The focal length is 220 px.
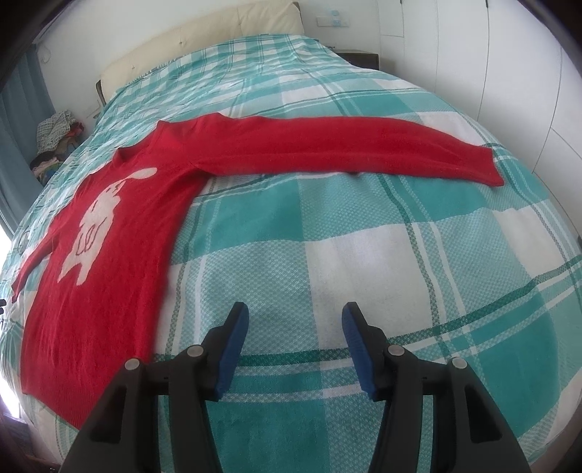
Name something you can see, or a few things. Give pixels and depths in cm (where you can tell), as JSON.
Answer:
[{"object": "white wardrobe", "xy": [509, 54]}, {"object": "red sweater", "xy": [120, 233], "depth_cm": 19.4}]

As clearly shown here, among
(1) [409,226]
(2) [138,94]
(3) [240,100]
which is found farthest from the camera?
(2) [138,94]

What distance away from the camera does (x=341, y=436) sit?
0.08 meters

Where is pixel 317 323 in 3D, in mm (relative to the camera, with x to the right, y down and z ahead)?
(13, 40, 118)

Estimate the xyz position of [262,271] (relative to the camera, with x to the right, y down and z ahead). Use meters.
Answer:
(-0.020, 0.014, 0.141)

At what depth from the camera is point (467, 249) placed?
0.13 meters

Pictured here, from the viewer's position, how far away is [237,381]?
104 mm

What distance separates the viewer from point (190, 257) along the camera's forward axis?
16.2cm

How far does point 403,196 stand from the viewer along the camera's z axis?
0.17m

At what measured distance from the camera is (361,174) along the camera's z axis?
188 millimetres

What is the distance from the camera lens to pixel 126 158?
33.7 centimetres

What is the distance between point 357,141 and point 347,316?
183 mm

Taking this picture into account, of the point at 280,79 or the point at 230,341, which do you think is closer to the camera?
the point at 230,341

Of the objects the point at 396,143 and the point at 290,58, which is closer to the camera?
the point at 396,143

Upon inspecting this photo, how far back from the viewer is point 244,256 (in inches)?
5.90

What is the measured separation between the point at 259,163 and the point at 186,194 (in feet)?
0.28

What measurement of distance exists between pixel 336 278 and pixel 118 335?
169 millimetres

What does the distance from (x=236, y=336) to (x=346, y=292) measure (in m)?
0.07
